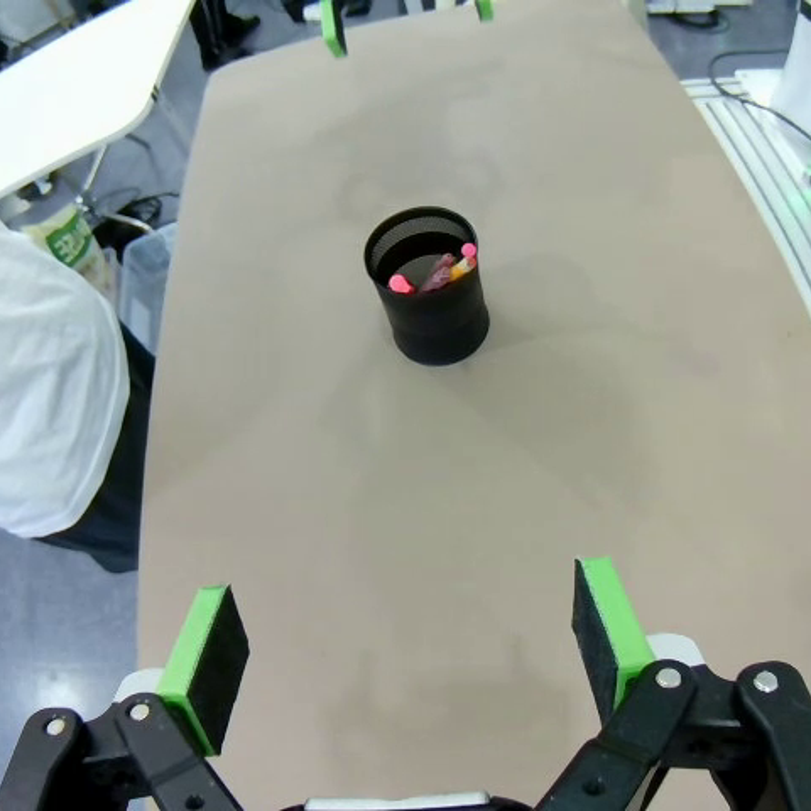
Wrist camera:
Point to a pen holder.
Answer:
(429, 311)
